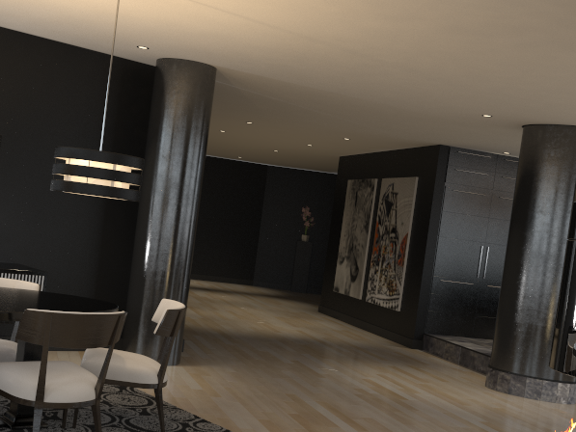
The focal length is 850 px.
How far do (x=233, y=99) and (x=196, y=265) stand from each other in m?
9.43

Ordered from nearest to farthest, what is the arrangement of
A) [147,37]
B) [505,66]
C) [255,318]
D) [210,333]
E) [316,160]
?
[505,66] → [147,37] → [210,333] → [255,318] → [316,160]

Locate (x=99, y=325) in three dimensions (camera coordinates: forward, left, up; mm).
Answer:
(4441, 990, -576)

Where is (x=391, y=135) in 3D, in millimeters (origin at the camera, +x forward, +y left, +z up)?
(11076, -1329, 1032)

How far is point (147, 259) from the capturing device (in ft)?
24.9

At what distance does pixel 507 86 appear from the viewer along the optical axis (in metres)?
6.96

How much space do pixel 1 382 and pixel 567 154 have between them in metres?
6.04

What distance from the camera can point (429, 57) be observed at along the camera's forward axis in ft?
20.6

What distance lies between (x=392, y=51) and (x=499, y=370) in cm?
392

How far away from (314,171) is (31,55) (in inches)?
478

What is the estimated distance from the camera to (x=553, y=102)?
7.41 meters

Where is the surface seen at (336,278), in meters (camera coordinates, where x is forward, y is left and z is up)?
(14.17, -0.80, -1.04)

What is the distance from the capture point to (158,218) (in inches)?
298

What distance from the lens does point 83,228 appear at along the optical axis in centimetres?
777

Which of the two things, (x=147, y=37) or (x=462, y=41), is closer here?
(x=462, y=41)

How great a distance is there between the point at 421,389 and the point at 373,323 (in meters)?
4.39

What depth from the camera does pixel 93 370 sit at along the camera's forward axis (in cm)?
504

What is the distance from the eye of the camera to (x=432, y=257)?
11.3 meters

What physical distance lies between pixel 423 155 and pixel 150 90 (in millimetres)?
4819

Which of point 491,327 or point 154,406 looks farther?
point 491,327

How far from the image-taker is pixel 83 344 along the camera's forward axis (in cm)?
440

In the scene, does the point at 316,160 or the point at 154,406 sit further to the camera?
the point at 316,160

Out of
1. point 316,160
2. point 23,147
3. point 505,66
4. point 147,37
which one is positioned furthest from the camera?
point 316,160
